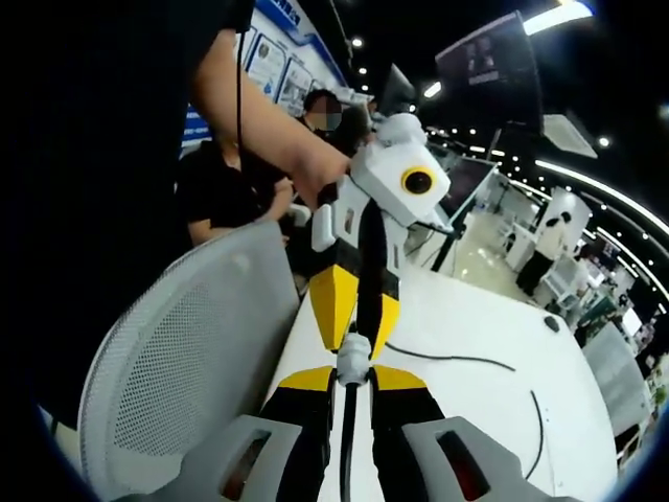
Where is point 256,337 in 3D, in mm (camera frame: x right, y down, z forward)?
(-124, 108, 282)

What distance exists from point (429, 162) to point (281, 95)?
2.324m

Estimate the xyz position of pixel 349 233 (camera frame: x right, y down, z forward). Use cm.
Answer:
(0.3, -1.8, 15.2)

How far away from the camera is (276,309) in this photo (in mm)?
335

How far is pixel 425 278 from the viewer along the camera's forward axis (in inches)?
23.96

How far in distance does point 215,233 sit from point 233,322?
0.488 meters

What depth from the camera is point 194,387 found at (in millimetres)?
171

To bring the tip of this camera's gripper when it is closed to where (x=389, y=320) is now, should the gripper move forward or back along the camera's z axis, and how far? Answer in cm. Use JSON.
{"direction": "forward", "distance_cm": 2.6}

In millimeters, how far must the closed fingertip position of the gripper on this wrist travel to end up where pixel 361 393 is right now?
205

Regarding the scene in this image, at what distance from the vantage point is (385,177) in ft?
0.507

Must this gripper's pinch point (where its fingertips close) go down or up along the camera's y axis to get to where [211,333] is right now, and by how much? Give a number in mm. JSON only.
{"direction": "down", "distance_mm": 22}

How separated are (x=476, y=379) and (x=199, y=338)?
472 mm

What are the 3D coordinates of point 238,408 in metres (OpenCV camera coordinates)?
(-0.139, 0.194, 0.218)

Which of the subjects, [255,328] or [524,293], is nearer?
[255,328]

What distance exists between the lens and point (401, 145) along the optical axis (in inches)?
5.49

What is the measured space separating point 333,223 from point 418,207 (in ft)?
0.242

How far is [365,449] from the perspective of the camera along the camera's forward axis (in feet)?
0.680

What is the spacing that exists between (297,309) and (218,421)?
25.0 cm

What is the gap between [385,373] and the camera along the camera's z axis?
3.65 inches

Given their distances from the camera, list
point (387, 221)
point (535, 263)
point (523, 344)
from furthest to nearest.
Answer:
point (535, 263)
point (523, 344)
point (387, 221)

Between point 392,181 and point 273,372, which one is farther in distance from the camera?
point 273,372

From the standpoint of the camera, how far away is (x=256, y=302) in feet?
0.954

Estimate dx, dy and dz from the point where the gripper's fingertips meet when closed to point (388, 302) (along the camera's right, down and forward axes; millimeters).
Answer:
(27, -31, 31)

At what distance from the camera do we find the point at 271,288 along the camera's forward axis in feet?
1.071

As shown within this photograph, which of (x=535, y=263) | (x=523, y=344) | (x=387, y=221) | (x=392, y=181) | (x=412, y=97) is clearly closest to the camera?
(x=392, y=181)

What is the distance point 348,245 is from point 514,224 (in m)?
4.801

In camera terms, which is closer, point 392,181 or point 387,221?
point 392,181
